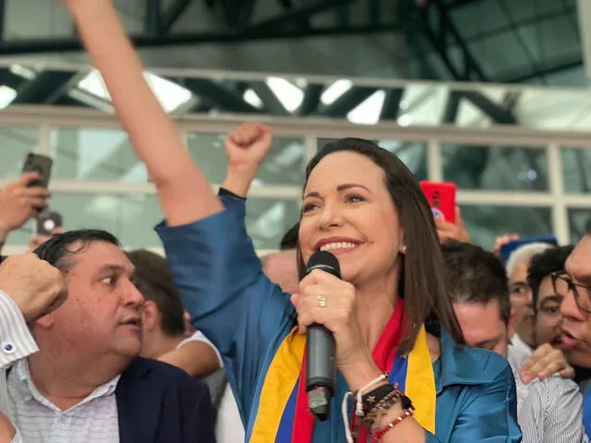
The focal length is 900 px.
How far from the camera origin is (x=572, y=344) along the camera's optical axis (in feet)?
7.95

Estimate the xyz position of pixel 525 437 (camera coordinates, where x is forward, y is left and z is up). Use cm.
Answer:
(241, -62, -58)

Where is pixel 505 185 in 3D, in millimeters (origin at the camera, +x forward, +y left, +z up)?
(9391, -2188, 370)

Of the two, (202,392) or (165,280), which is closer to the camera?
(202,392)

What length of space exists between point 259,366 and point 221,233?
0.26 meters

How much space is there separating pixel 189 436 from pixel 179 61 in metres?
6.34

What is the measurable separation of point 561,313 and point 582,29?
5.92 meters

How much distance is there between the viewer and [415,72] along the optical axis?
8.81 metres

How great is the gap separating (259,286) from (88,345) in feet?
3.18

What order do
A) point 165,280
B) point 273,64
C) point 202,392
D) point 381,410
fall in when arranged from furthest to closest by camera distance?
point 273,64, point 165,280, point 202,392, point 381,410

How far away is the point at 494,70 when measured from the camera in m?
8.83

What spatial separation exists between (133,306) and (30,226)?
18.2 ft

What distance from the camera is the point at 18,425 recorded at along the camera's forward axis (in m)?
2.41

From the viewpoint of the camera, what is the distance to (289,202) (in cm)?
881

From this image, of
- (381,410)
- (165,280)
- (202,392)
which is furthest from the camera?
(165,280)

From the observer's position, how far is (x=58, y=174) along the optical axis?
8695mm

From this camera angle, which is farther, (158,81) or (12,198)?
(158,81)

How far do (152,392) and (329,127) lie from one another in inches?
267

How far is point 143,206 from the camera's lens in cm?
859

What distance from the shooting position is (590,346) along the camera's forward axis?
234 cm

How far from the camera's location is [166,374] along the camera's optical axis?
2.61 meters

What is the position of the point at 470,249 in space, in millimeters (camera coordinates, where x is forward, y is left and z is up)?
(2648, -514, -83)

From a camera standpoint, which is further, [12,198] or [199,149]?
[199,149]
